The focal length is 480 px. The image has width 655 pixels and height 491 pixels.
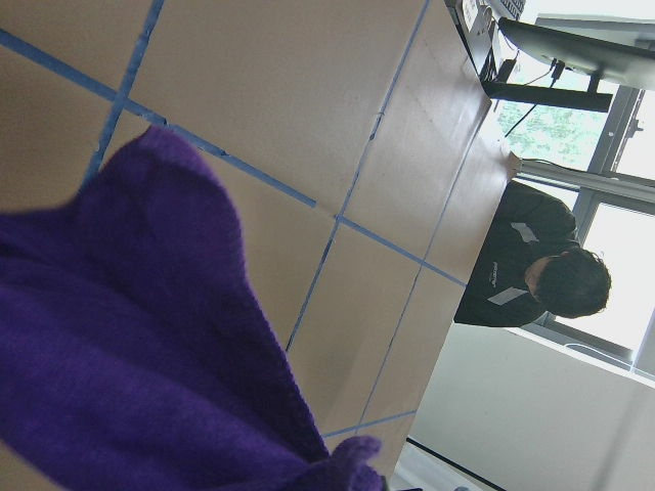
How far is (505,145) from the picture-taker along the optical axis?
129.4cm

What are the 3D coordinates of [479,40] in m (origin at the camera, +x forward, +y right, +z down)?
(1.039, 0.331, -0.455)

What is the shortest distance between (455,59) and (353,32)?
0.34 meters

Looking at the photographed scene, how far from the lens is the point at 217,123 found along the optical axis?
1.606ft

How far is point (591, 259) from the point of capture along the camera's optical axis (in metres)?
1.45

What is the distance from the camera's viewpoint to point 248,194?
22.05 inches

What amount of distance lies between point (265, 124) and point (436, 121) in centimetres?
46.4

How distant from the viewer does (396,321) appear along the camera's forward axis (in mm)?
1065

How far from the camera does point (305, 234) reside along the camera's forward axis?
0.68 meters

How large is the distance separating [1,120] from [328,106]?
38.4 cm

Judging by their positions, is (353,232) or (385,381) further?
(385,381)

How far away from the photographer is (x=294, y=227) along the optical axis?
2.141 ft

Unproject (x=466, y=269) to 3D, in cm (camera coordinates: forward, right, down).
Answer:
(137.2, 39.8, 6.1)

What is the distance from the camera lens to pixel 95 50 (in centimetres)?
37.2

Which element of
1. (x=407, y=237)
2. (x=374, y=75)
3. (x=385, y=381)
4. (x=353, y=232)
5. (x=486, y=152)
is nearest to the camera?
(x=374, y=75)

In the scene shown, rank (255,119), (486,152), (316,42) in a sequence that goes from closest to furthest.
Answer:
(255,119)
(316,42)
(486,152)

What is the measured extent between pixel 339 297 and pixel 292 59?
407 millimetres

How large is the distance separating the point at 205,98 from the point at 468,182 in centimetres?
82.8

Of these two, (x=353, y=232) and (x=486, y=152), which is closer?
(x=353, y=232)

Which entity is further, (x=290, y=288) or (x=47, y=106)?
(x=290, y=288)

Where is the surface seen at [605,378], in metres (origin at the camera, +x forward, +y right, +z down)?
(2.044, 1.195, 0.564)

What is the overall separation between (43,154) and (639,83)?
1.10 meters

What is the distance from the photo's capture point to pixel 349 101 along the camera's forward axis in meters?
0.66
